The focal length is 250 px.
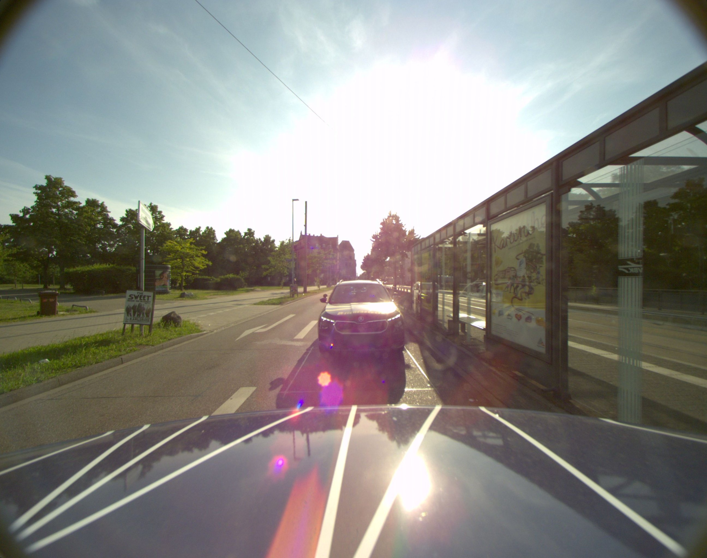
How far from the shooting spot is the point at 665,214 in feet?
58.7

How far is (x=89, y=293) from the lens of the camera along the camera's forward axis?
79.0ft

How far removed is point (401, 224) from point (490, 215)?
1357cm

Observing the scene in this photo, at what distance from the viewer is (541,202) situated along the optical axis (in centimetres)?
276

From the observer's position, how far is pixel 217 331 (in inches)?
334

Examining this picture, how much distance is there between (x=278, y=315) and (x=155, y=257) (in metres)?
39.5

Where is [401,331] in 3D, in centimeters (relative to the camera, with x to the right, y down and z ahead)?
(91, 98, 484)

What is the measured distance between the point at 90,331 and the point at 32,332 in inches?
49.5

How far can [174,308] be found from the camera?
13.1 metres

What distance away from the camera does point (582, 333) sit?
26.7ft

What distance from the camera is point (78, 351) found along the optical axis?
216 inches

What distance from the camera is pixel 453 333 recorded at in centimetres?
532

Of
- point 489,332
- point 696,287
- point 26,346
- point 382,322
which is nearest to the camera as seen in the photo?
point 489,332

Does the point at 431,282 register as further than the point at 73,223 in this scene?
No

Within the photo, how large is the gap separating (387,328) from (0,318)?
1474 centimetres

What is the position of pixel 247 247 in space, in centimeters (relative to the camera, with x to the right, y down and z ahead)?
(-2487, -785, 5736)

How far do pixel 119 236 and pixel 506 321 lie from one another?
180 ft

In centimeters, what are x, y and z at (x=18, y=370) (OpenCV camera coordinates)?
(-593, 156, 438)

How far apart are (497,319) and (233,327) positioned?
8852 mm

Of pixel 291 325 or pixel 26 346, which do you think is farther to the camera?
pixel 291 325

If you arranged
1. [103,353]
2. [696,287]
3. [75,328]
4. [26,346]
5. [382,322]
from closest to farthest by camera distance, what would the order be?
[382,322], [103,353], [26,346], [75,328], [696,287]

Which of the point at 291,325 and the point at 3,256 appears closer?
the point at 291,325

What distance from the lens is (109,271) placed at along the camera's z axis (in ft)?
73.6
